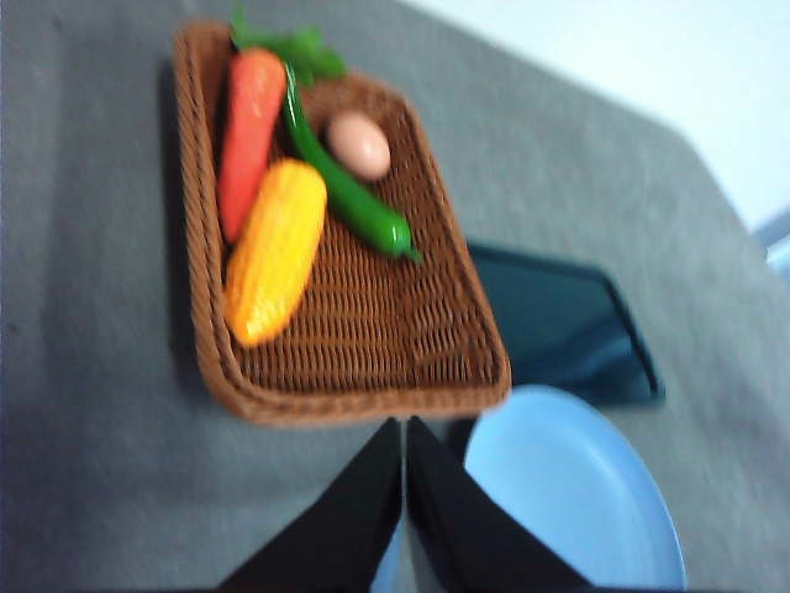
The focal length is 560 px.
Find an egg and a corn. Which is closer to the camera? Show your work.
Egg: at (358, 142), depth ≈ 45.0 cm
Corn: at (269, 264), depth ≈ 32.4 cm
Compare the depths: 32.4 < 45.0
Closer: corn
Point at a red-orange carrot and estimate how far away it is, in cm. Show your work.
Pixel: (256, 85)
Opposite edges: (223, 143), (269, 147)
Apparent size = √((269 − 223)² + (147 − 143)²) = 46 px
Actual size ≈ 3.0 cm
Depth = focal length × actual size / apparent size = 560 × 3.0 / 46 = 36.5 cm
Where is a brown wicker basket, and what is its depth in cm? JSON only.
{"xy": [385, 339], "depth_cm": 40.3}
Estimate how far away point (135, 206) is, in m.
0.36
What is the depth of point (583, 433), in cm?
45.8
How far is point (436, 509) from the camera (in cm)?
8.3
